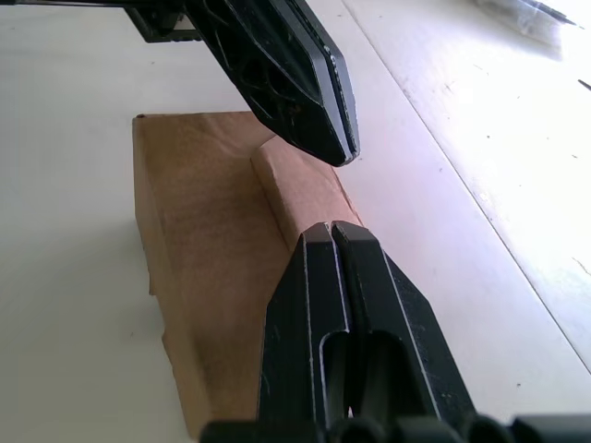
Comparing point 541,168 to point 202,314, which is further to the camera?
point 541,168

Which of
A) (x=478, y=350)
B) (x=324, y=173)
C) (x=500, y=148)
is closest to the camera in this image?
(x=324, y=173)

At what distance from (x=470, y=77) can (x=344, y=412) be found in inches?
13.34

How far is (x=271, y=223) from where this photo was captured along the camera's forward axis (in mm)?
115

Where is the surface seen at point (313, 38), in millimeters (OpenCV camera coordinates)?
(5, -53, 106)

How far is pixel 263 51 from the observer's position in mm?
100

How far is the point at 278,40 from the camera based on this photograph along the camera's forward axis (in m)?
0.10

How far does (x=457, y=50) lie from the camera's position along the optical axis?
33.9cm

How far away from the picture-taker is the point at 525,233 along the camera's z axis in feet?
0.79

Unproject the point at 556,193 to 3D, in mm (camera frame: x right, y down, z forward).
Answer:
(201, -20, 274)

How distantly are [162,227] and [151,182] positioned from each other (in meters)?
0.02

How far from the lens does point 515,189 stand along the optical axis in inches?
10.30

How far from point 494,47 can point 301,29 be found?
352 mm

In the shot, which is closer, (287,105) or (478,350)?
(287,105)

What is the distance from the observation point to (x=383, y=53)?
0.30 m

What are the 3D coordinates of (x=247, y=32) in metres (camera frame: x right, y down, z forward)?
(-0.013, -0.052, 0.099)

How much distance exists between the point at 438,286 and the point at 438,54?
229 millimetres

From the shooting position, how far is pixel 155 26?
4.69 inches

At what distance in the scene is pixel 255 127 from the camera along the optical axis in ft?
0.43

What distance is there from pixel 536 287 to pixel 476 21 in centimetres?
30.3

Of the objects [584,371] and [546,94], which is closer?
[584,371]

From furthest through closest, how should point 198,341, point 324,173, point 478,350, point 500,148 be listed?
point 500,148 > point 478,350 > point 324,173 > point 198,341

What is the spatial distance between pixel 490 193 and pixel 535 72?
0.20 m
